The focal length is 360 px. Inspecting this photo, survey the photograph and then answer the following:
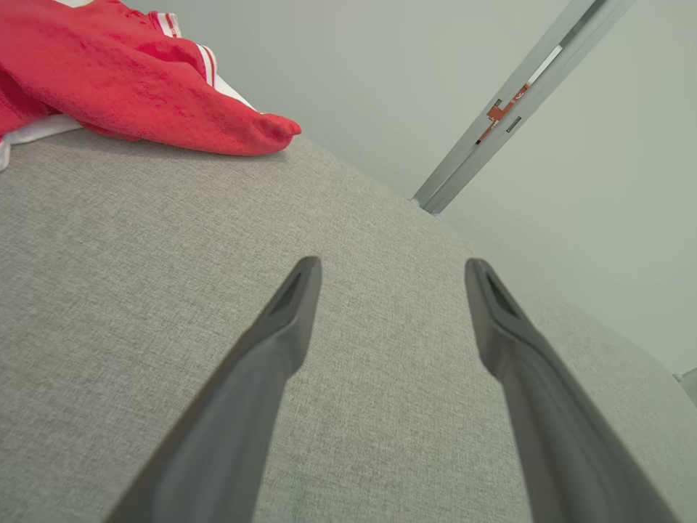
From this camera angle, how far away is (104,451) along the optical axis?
0.503 ft

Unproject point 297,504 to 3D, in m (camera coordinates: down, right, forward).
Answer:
(0.116, -0.024, 0.173)

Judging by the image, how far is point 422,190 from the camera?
0.755 metres

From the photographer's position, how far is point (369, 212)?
1.209 ft

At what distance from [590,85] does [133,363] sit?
75.3cm

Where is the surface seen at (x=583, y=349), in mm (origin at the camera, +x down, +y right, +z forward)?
(111, 293, 420)

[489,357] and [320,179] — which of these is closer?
[489,357]

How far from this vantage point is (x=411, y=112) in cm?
66.0

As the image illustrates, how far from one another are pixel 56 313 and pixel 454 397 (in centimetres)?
24.1

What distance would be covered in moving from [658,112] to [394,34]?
0.499m

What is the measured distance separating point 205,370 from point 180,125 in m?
0.176

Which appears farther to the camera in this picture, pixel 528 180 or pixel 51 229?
pixel 528 180

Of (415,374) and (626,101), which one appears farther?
(626,101)

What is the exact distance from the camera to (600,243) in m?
0.759

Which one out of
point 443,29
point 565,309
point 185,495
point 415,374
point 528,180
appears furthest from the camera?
point 528,180

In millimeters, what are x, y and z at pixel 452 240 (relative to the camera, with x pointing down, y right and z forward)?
(-26, 131, 439)

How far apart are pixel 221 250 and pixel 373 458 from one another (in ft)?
0.518

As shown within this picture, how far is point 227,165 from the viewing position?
30.0cm

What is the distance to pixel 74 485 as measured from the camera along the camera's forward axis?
143mm

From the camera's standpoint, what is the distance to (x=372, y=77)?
0.632 meters

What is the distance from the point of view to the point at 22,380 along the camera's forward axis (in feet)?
0.506

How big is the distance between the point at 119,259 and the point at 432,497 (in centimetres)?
22.2

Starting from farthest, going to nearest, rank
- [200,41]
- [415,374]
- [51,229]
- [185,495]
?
[200,41], [415,374], [51,229], [185,495]
